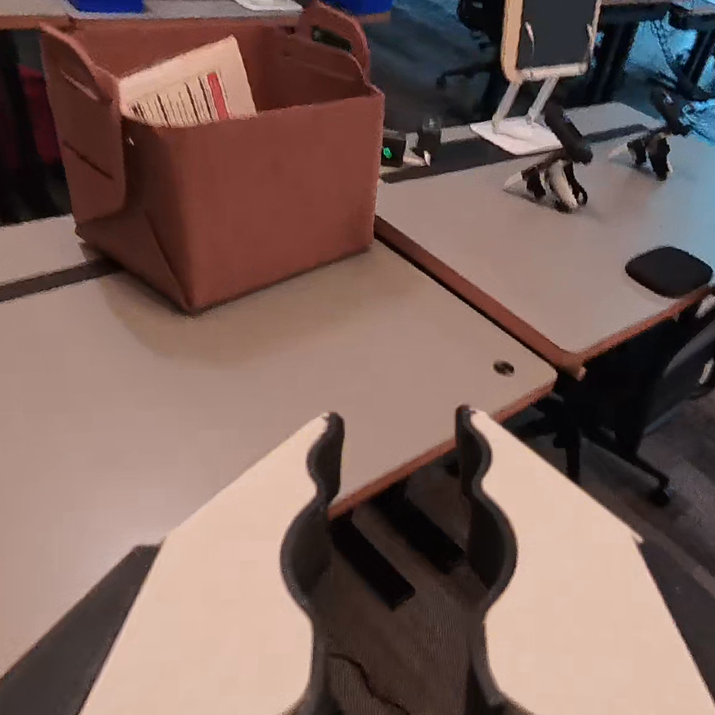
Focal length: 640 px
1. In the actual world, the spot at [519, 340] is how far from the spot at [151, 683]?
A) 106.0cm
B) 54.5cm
A
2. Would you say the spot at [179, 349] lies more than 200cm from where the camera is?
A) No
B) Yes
A
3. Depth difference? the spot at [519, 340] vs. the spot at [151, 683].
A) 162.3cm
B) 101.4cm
B
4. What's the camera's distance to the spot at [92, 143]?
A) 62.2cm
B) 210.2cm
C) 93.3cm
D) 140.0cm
C
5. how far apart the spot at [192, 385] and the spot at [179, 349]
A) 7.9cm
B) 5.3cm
A
